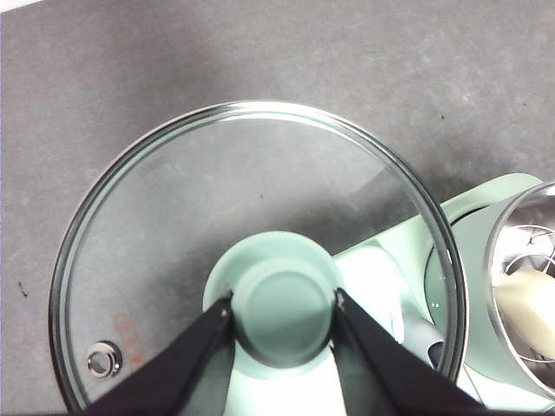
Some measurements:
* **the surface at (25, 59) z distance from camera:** 15.9 in
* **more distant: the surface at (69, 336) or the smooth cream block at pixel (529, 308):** The smooth cream block at pixel (529, 308)
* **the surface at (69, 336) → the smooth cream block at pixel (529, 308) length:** 11.4 in
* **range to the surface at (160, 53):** 16.6 in
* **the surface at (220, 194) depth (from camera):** 15.6 in
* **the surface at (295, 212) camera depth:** 15.8 in
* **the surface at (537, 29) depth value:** 19.1 in
